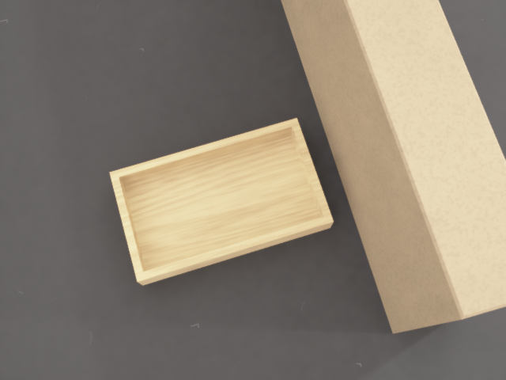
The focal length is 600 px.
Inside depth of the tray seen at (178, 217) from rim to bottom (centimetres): 1
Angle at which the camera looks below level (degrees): 74
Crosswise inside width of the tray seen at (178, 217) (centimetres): 4
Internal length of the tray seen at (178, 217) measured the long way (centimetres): 8
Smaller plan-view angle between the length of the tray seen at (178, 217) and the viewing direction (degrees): 74
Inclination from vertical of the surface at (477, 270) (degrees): 90
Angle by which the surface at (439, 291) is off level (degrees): 90
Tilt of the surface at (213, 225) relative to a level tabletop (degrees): 0
